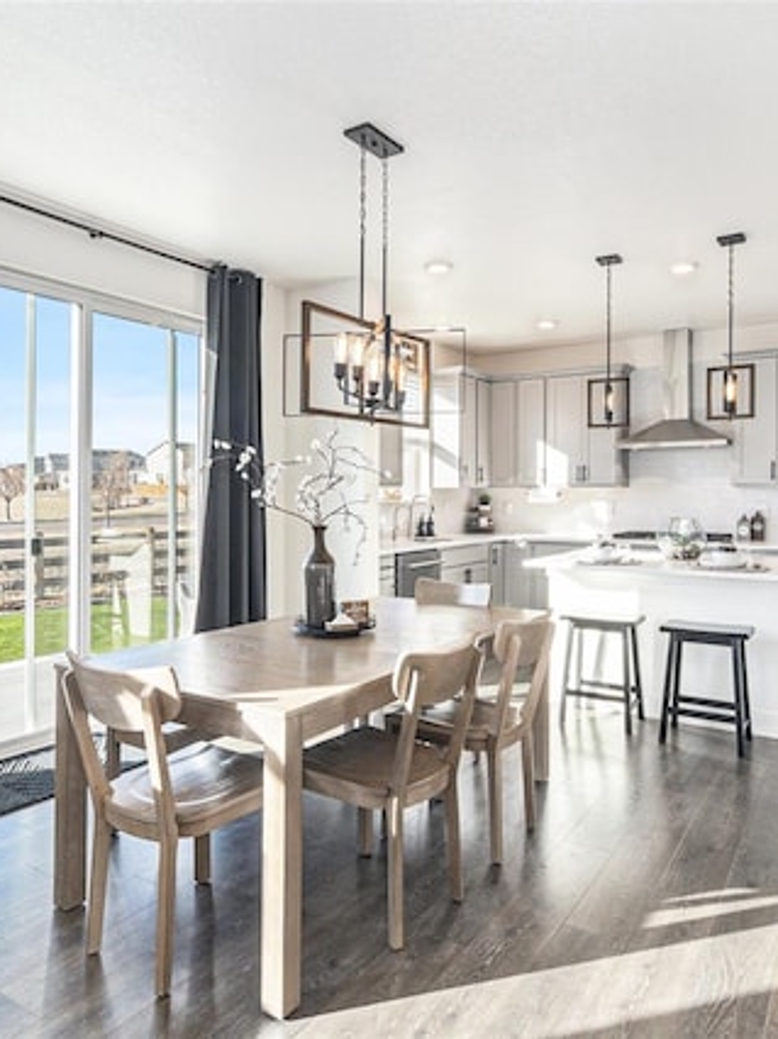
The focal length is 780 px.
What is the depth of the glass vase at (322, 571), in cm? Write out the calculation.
Edge pixels: (320, 524), (319, 631)
Physical span ≈ 40.9 cm
Span in pixels = √((320 − 319)² + (631 − 524)²) = 107 px
Distance from the camera = focal length × physical span / span in pixels = 780 × 40.9 / 107 = 298.1 cm
